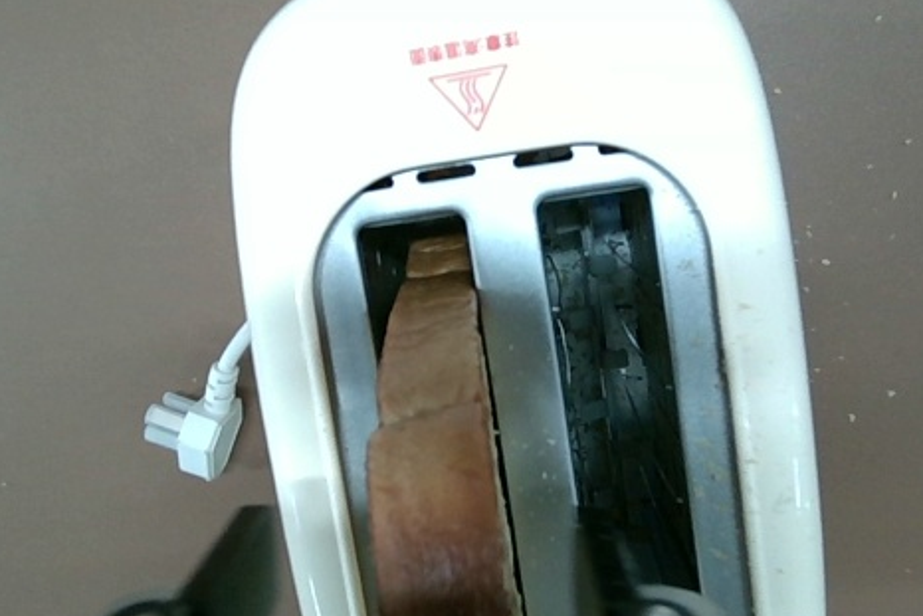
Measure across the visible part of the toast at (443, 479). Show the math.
True size ≈ 2.0 cm
Endpoints: (370, 487), (498, 474)
Apparent size = √((498 - 370)² + (487 - 474)²) = 129 px
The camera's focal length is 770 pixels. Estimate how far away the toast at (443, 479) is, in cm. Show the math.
Depth = focal length · true size / apparent size = 770 · 2.0 / 129 = 11.9 cm
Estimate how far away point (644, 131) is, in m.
0.168
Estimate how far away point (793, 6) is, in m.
0.315
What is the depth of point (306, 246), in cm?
17.5
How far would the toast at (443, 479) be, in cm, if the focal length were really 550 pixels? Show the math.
Depth = focal length · true size / apparent size = 550 · 2.0 / 129 = 8.5 cm
